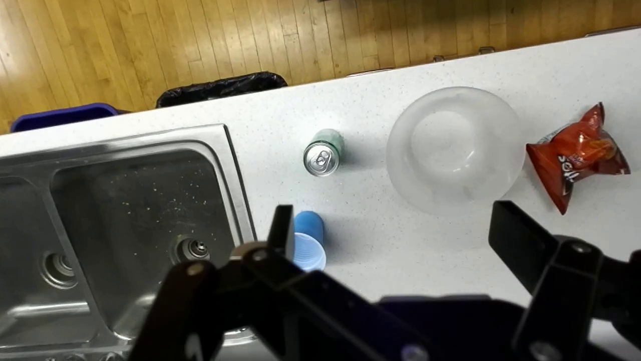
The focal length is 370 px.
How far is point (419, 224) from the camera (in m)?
0.68
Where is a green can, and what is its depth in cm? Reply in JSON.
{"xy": [324, 151], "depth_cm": 54.2}
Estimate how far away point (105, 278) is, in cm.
82.4
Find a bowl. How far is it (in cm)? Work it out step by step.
Position in the image: (452, 151)
Edge pixels: (387, 169), (520, 129)
Span in pixels = √((520 - 387)² + (169 - 129)²) = 139 px
Real span ≈ 23.1 cm
Distance from the camera = focal length · real span / span in pixels = 370 · 23.1 / 139 = 61.5 cm
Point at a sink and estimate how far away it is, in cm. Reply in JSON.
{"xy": [232, 197], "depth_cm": 69.7}
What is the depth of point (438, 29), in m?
1.37
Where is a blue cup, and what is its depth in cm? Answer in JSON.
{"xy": [309, 241], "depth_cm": 58.0}
